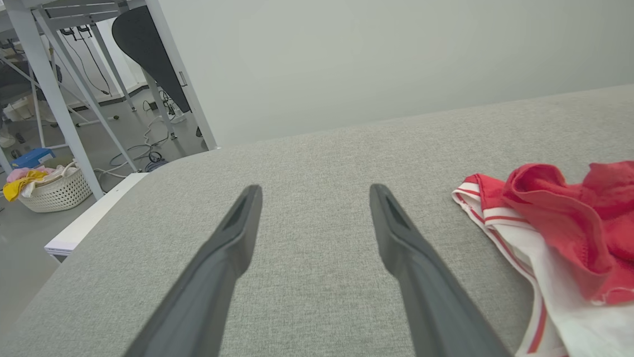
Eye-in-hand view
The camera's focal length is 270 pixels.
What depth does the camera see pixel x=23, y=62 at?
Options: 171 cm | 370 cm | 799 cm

171 cm

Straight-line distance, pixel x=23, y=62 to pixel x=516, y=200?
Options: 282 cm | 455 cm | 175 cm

282 cm

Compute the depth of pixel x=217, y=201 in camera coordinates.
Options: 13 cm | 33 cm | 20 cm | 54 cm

33 cm

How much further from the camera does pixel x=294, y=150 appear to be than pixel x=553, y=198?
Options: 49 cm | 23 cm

23 cm

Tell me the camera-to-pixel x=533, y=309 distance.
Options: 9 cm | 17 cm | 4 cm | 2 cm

17 cm

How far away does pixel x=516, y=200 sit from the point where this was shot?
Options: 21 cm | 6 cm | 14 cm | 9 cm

21 cm

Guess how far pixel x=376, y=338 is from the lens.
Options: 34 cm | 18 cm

18 cm

